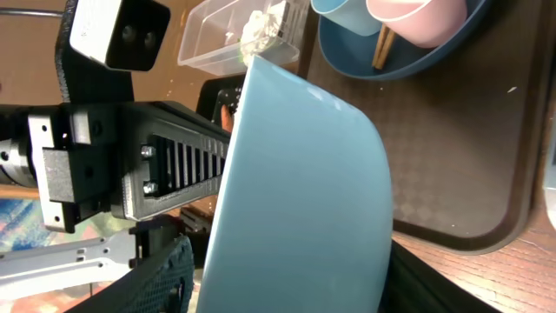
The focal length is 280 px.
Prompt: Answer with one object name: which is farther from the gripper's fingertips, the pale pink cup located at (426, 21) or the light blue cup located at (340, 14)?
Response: The light blue cup

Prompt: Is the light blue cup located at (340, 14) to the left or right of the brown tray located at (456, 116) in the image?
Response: Left

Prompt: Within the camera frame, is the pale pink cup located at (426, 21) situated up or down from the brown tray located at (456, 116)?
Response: Up

